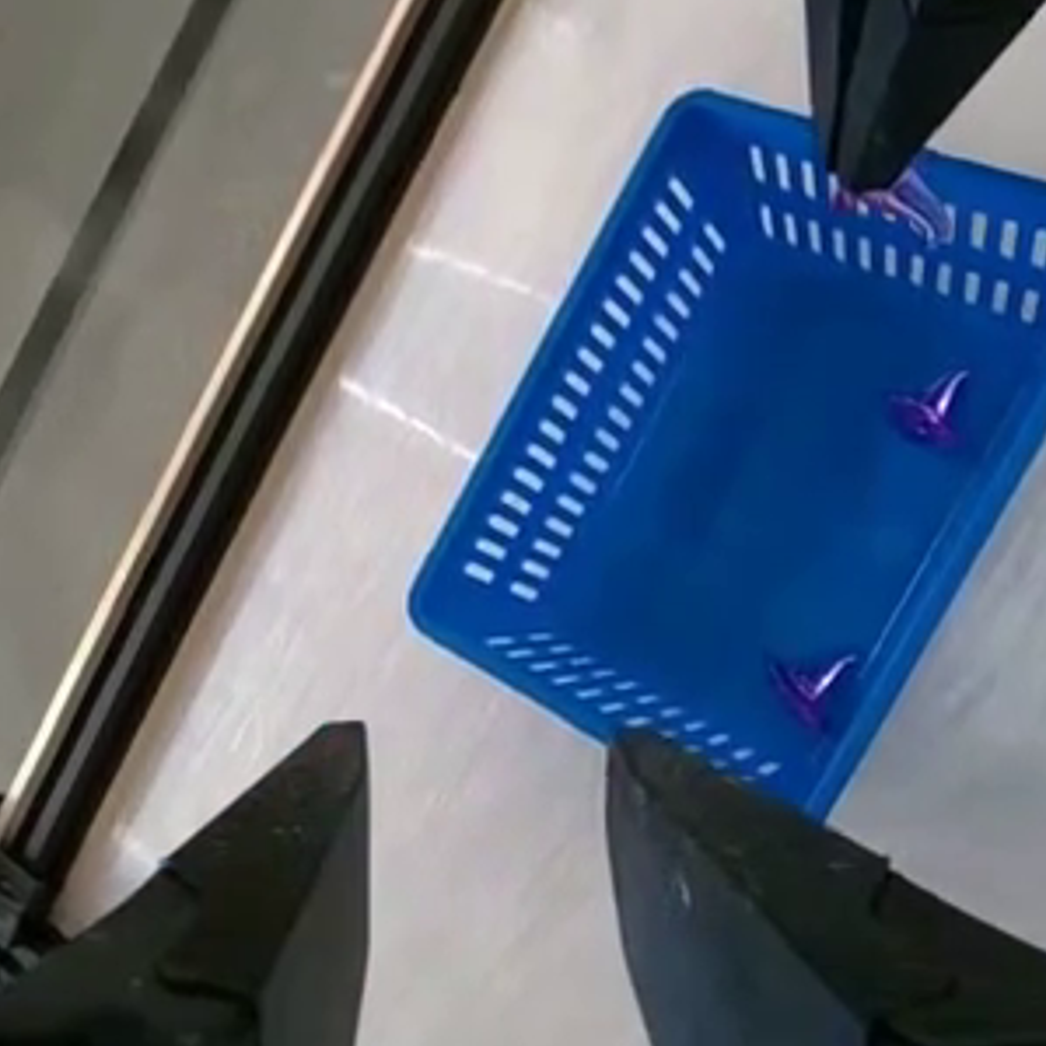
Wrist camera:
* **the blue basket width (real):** 11.3 cm
